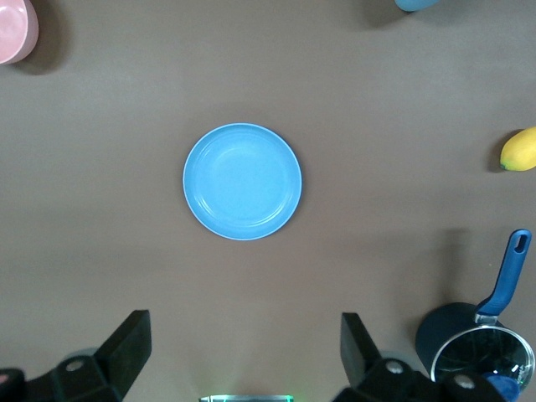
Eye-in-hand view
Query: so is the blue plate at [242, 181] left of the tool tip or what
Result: Yes
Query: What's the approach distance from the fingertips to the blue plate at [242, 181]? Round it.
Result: 41 centimeters
